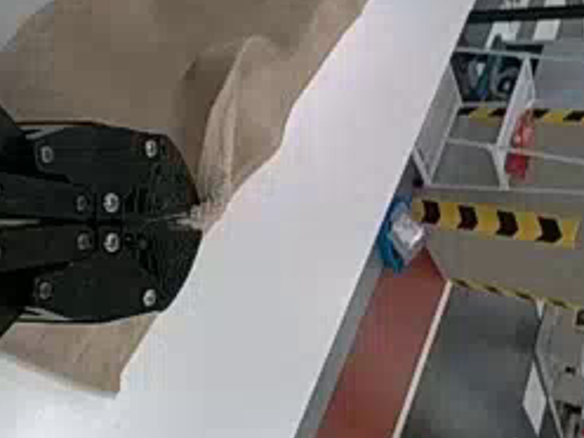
Give the depth of the spot at pixel x=578, y=100 relative to the camera. Measure in m. Answer: 2.33 m
Give the depth of the spot at pixel x=439, y=163 relative to the camera. Measure in m. Answer: 2.55 m
Give the depth of the spot at pixel x=354, y=243 relative to the camera. Measure in m. Answer: 0.58 m
Give the depth of the spot at pixel x=24, y=29 relative to the camera. Measure in m. Answer: 0.31 m
Give the depth of the spot at pixel x=479, y=271 relative to the camera. Measure in m. Answer: 2.74 m
Give the depth of the spot at pixel x=481, y=215 relative to the camera. Measure in m. Answer: 2.29 m
Need depth of the spot at pixel x=578, y=210 from the camera. Measure in m. Answer: 2.05 m
